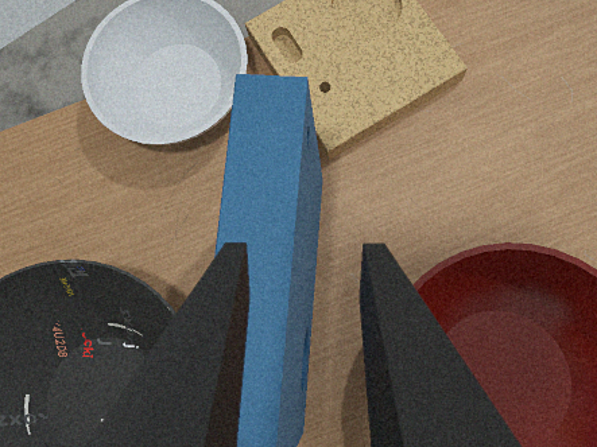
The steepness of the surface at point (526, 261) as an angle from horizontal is 67°.
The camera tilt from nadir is 12°.
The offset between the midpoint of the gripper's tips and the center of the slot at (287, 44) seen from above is 0.14 m.
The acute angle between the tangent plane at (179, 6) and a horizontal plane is 66°.
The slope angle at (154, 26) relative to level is 53°.
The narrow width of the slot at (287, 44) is 0.01 m.
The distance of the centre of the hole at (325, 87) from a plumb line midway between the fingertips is 0.12 m.
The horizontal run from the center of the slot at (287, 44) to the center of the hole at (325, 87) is 0.03 m.
